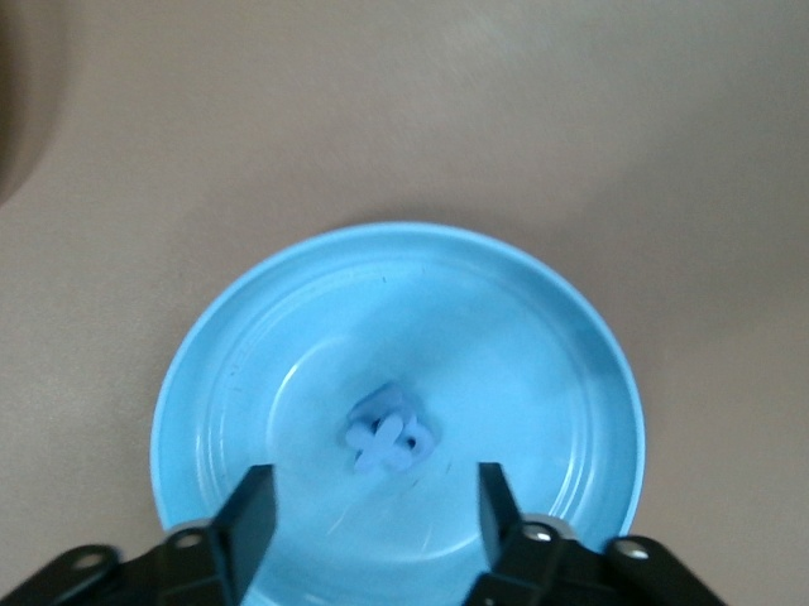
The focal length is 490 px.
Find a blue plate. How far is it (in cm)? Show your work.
Location: (515, 375)
Opposite edges: (156, 414), (641, 414)
Size in the image = 641 − 156 = 485 px
True size ≈ 18.9 cm
Depth = focal length × true size ÷ size in the image = 490 × 18.9 ÷ 485 = 19.1 cm
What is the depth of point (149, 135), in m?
0.20
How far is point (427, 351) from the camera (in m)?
0.21
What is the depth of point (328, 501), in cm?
21.6
